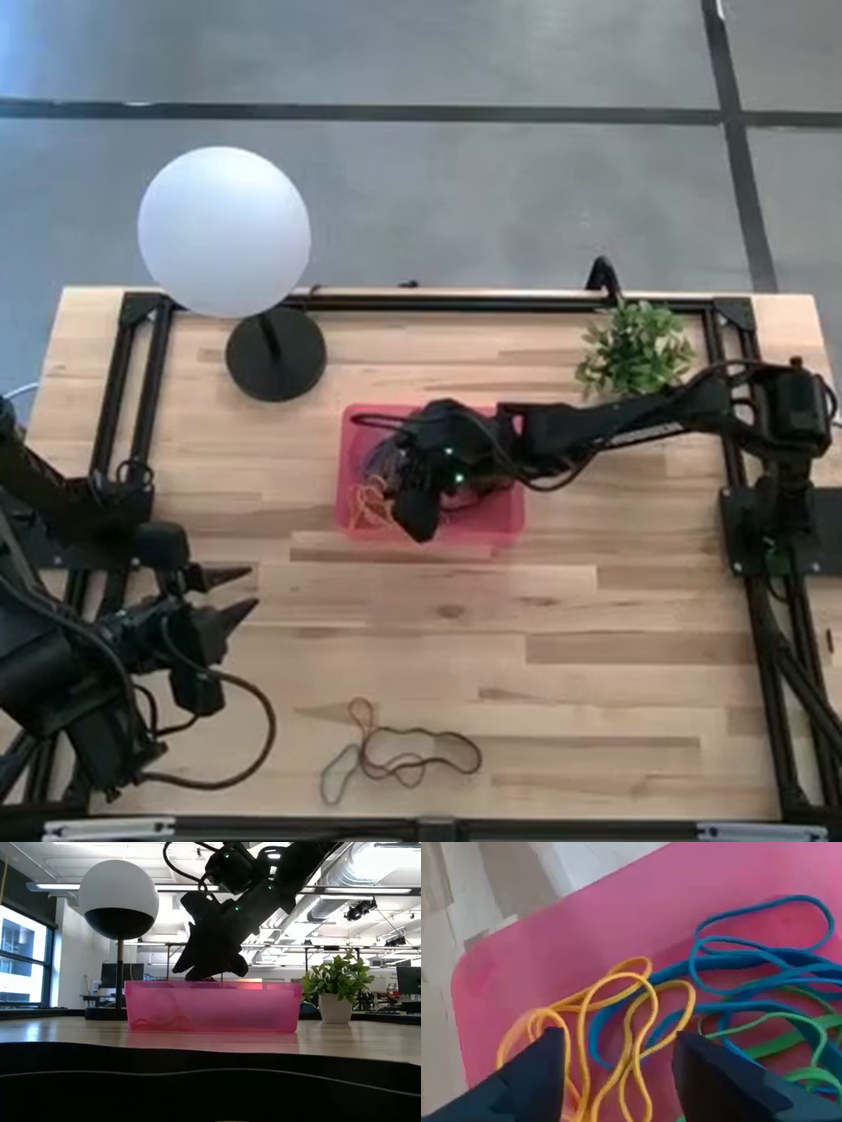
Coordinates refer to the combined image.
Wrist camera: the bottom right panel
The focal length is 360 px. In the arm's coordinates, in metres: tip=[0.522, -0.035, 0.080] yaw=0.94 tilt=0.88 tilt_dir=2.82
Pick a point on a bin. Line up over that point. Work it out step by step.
Bin: pixel (506, 955)
Where the gripper would land: (667, 1084)
Error right in the picture ≈ -0.063 m
Error up in the picture ≈ 0.056 m
Picture right, in the arm's axes = (cos(yaw), sin(yaw)) = (cos(0.94), sin(0.94)) = (0.590, 0.808)
Picture up, in the arm's axes = (-sin(yaw), cos(yaw)) = (-0.808, 0.590)
Move = error right × picture right + error up × picture up = -0.063 × (0.590, 0.808) + 0.056 × (-0.808, 0.590) = (-0.082, -0.018) m
New position = tip + move = (0.522, -0.035) + (-0.082, -0.018) = (0.440, -0.053) m
Length of the move = √((-0.082)² + (-0.018)²) = 0.084 m
Already lined up (within 0.02 m)? 0.084 ≥ 0.02, so no
